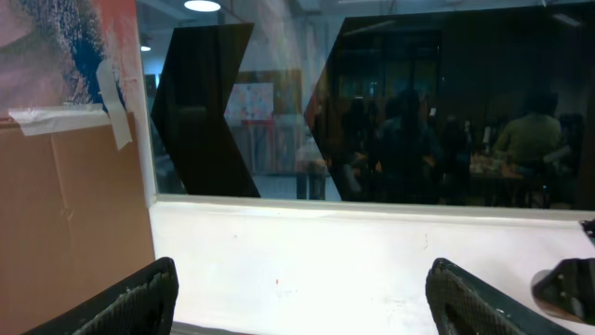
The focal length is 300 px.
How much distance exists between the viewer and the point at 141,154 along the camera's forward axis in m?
0.770

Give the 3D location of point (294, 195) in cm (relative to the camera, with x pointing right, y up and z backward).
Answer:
(-1.2, -7.0, -74.8)

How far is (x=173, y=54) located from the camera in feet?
2.423

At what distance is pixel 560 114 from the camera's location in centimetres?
59.3

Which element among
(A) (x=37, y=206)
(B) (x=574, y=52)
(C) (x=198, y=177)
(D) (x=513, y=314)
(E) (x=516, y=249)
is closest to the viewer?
(D) (x=513, y=314)

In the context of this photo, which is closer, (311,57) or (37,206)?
(37,206)

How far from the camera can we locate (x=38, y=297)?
51.7cm

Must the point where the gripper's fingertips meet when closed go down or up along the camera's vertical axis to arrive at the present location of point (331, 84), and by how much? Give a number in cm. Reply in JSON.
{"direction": "up", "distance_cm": 21.9}

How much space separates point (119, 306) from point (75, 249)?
663 mm

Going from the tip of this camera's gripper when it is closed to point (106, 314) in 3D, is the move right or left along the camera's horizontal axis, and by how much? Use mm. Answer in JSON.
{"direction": "left", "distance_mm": 40}

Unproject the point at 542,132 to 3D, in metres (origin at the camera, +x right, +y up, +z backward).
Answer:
(0.493, 0.071, -0.606)

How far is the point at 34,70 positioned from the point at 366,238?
72.1 centimetres

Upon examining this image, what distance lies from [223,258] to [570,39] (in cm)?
88.9

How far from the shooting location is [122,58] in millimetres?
699

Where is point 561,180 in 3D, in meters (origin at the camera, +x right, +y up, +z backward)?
(0.541, -0.028, -0.617)

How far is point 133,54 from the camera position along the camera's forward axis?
0.727 meters

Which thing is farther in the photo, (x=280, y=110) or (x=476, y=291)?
(x=280, y=110)

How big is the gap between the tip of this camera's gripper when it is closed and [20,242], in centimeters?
60.5

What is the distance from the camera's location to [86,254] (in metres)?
0.610

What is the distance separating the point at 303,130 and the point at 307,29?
222 millimetres

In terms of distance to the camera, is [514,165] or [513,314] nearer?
[513,314]

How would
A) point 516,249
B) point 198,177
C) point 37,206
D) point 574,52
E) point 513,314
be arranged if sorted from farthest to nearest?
point 198,177 > point 516,249 > point 574,52 > point 37,206 > point 513,314

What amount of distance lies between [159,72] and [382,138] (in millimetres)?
572

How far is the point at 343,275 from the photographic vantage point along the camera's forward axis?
73.9 centimetres

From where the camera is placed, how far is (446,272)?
84 mm

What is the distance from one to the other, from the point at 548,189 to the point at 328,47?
551mm

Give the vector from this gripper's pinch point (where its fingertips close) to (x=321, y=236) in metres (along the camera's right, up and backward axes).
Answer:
(0.054, -0.133, -0.633)
